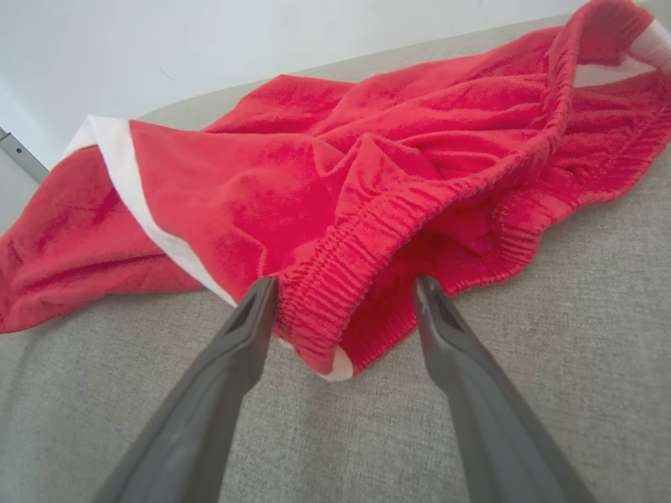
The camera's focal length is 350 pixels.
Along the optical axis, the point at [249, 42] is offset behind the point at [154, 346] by 44 cm.
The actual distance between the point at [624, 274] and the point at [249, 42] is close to 67 cm.
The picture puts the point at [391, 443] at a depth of 10 cm.
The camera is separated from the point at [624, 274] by 11 cm.
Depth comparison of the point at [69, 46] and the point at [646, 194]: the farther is the point at [69, 46].
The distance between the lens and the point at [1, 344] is 23 cm.
